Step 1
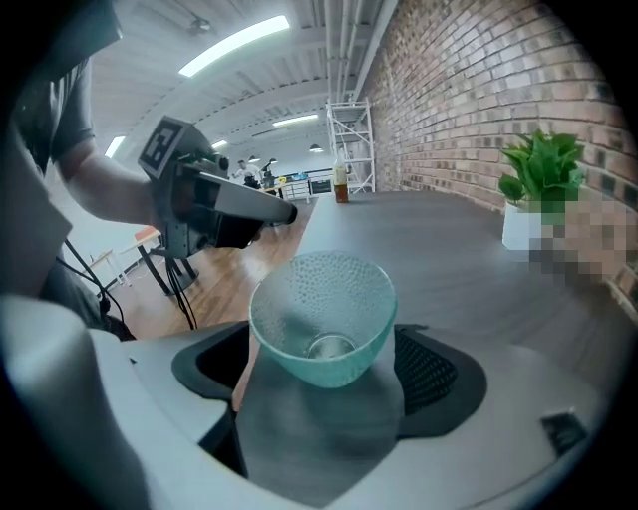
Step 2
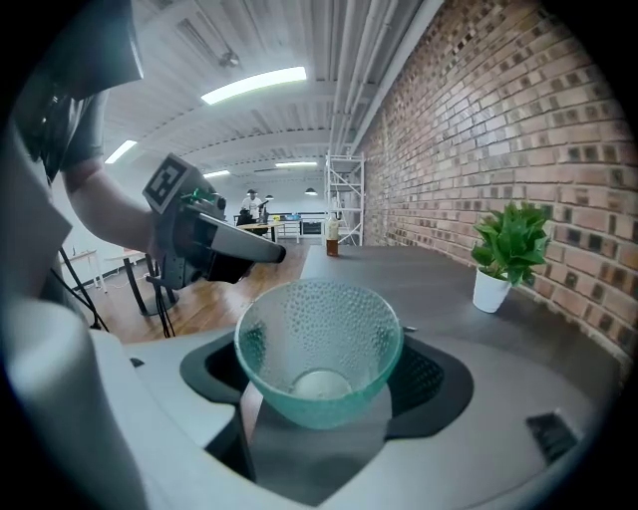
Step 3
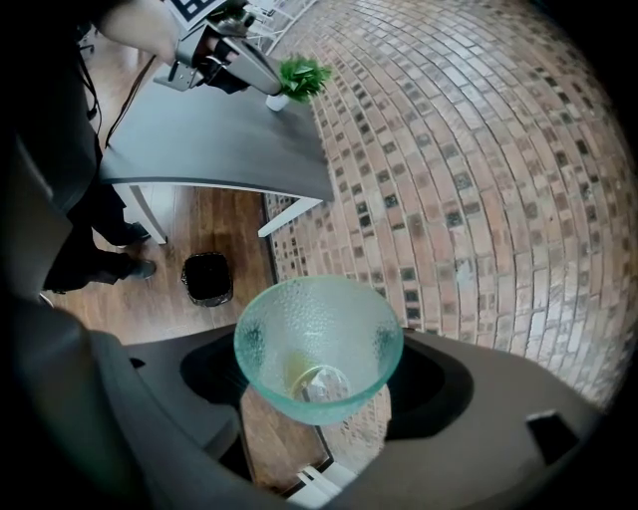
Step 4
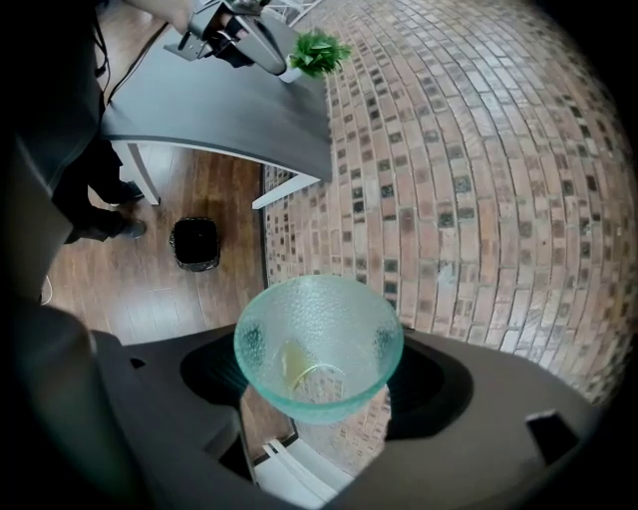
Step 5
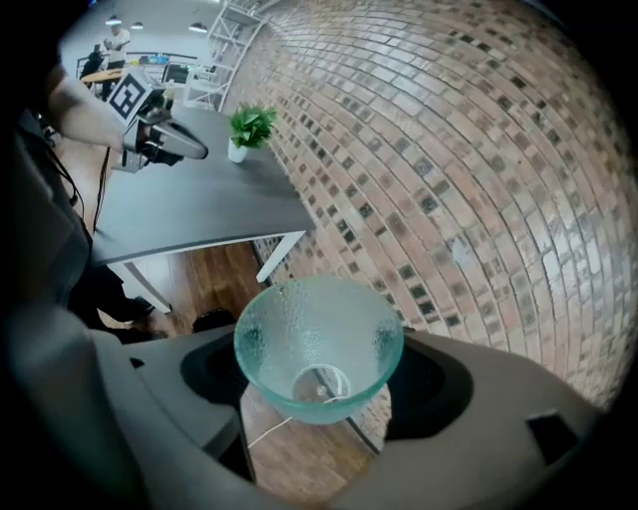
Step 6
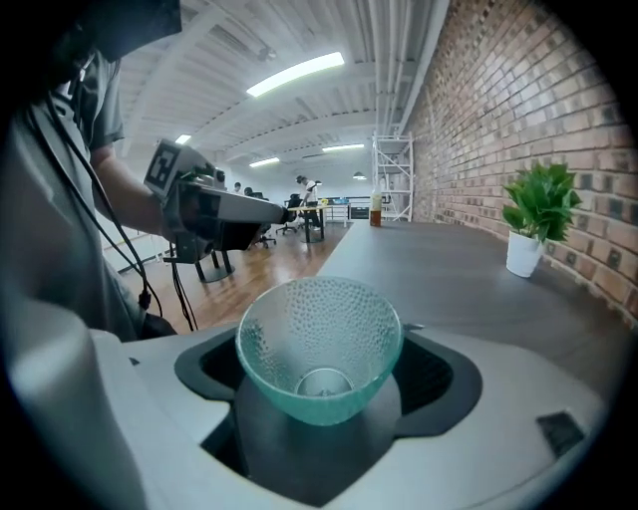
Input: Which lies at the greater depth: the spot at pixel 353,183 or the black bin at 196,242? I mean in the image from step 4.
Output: The black bin at 196,242 is more distant.
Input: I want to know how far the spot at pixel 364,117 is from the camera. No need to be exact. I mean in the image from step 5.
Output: Maybe 0.4 m.
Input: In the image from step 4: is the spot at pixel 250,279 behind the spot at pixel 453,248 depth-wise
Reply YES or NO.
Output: YES.
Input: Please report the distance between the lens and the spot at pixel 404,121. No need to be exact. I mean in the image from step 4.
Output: Estimated at 0.4 m.
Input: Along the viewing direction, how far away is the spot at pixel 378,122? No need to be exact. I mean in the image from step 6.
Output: Its depth is about 2.4 m.
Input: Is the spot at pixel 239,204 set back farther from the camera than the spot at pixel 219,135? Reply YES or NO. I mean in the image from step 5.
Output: NO.
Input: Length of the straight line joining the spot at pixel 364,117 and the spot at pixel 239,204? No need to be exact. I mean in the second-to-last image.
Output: The distance is about 0.6 m.
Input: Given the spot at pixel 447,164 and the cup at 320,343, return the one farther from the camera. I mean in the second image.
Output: The spot at pixel 447,164 is more distant.
